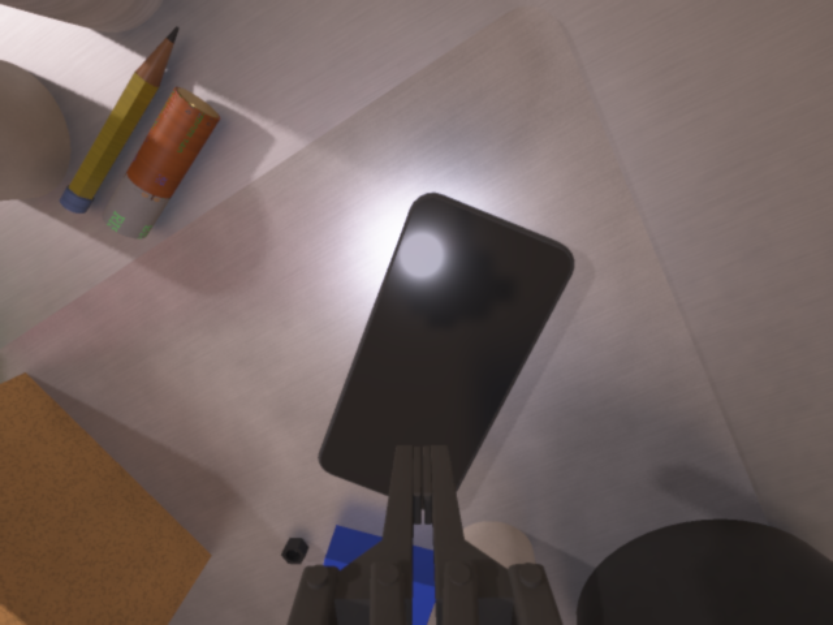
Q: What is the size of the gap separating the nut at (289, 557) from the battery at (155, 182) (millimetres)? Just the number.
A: 180
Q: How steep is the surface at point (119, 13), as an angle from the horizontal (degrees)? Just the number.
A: 85
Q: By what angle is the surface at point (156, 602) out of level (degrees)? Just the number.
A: 90
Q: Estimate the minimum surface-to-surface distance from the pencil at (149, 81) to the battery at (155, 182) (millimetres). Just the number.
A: 9
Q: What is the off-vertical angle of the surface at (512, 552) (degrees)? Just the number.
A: 1
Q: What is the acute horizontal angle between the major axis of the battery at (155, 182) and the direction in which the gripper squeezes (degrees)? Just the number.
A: 48
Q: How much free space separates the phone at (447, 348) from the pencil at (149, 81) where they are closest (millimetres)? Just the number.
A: 112
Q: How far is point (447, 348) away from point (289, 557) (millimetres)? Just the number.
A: 162
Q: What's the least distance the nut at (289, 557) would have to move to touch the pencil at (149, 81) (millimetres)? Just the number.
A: 199
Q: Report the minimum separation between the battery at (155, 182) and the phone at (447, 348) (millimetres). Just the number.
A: 85
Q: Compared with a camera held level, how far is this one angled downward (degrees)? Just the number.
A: 71
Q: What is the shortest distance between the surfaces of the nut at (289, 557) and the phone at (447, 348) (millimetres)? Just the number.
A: 56
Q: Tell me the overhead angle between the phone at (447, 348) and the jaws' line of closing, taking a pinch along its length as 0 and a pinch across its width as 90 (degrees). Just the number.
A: 68
